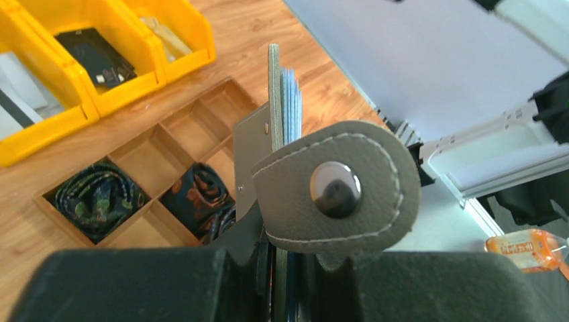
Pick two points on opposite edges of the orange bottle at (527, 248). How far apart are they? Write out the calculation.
Actual span: about 10.7 cm
Opposite edges: (526, 229), (530, 272)
Apparent span = sqrt((530 - 526)^2 + (272 - 229)^2) = 43 px
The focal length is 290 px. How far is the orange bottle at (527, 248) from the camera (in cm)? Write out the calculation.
Depth = focal length * actual span / apparent span = 290 * 10.7 / 43 = 72.2 cm
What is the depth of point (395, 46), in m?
0.792
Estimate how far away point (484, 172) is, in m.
0.834
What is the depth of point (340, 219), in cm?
6.2
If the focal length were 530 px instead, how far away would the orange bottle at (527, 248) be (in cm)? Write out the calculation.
Depth = focal length * actual span / apparent span = 530 * 10.7 / 43 = 131.9 cm
